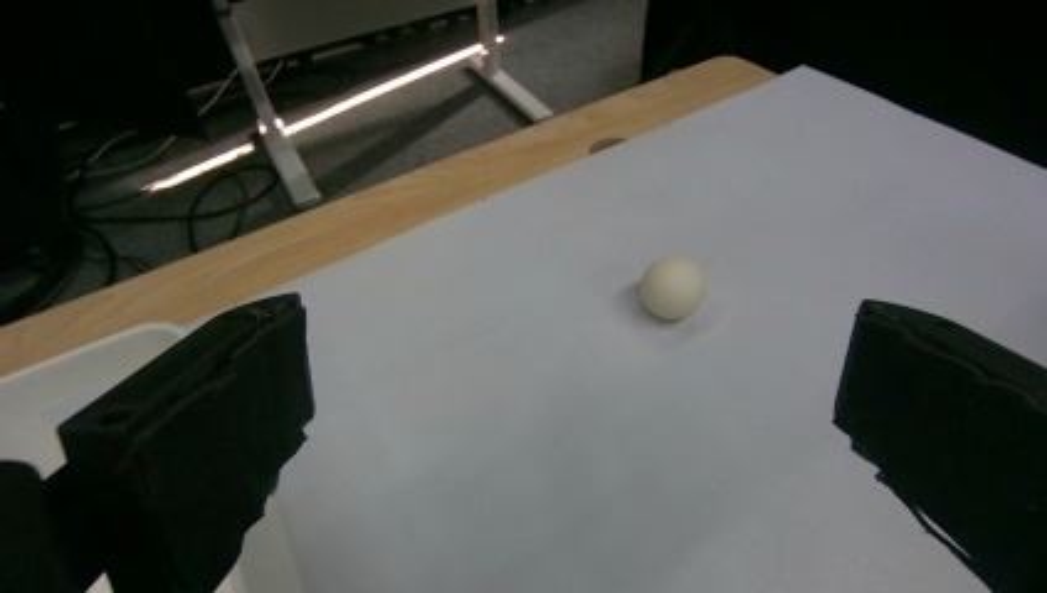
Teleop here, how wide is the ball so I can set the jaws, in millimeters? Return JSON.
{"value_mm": 40}
